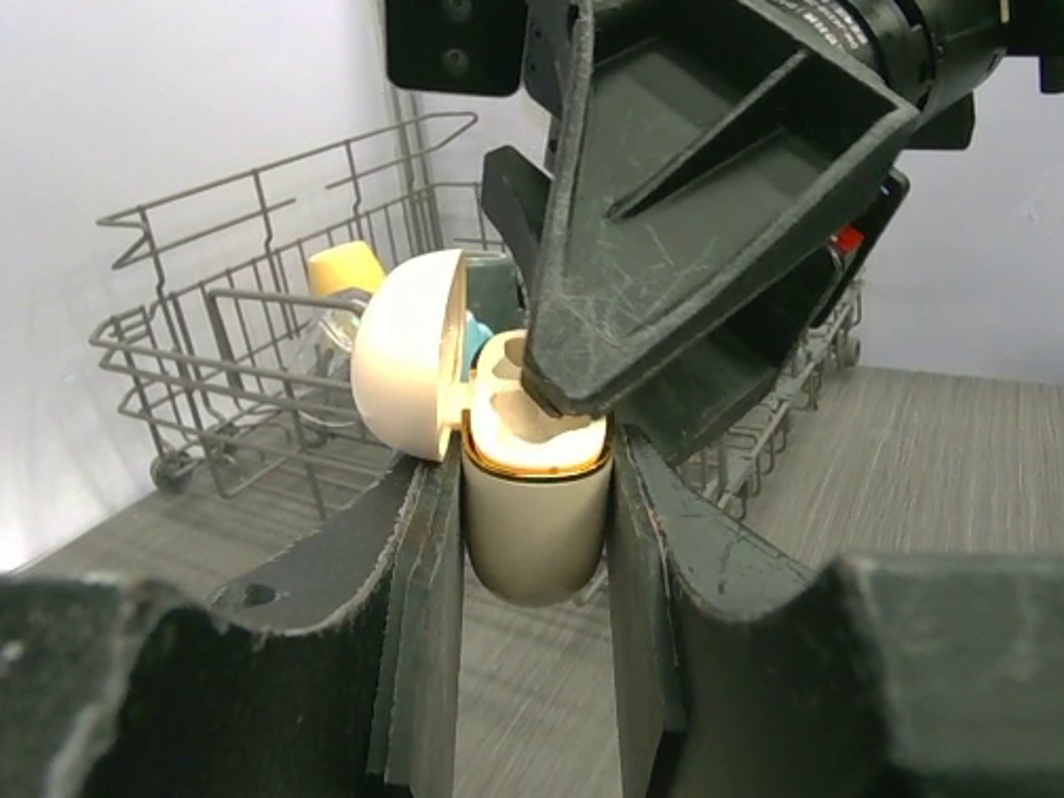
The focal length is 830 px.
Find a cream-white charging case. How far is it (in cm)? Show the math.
Pixel: (535, 469)
Edge pixels: (383, 283), (594, 570)
Span in the image = √((594 − 383)² + (570 − 283)²) = 356 px
Actual span ≈ 5.3 cm
Distance from the camera = focal length × actual span / span in the image = 830 × 5.3 / 356 = 12.4 cm
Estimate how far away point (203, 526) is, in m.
0.640
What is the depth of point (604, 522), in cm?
12.4
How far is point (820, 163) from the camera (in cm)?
15.3
